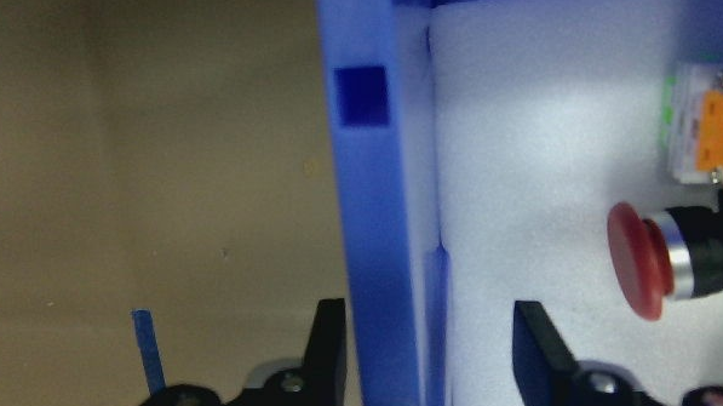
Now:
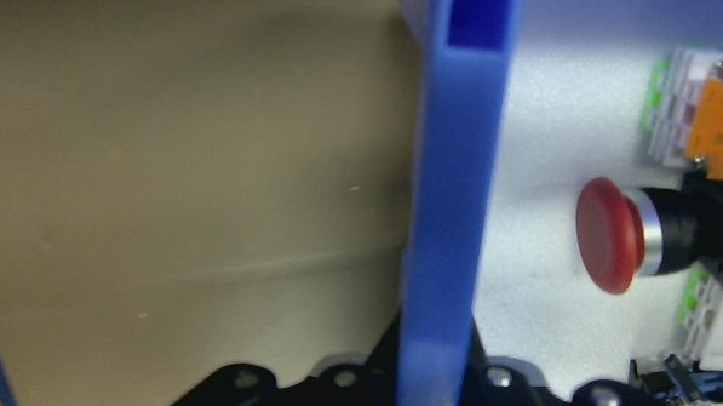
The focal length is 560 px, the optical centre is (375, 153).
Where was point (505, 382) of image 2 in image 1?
on the gripper
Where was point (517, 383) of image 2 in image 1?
on the gripper
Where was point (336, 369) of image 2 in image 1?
on the gripper
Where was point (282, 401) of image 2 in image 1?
on the gripper
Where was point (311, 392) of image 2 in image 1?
on the gripper
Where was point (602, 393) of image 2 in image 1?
on the gripper
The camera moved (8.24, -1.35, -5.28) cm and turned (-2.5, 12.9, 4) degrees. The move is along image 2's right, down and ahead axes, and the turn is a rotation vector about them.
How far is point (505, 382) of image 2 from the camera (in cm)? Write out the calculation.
Match in image 1: it moves with the camera, so can't triangulate
Estimated depth ≈ 11.0 cm
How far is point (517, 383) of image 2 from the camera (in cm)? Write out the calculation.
Match in image 1: it moves with the camera, so can't triangulate
Estimated depth ≈ 11.0 cm
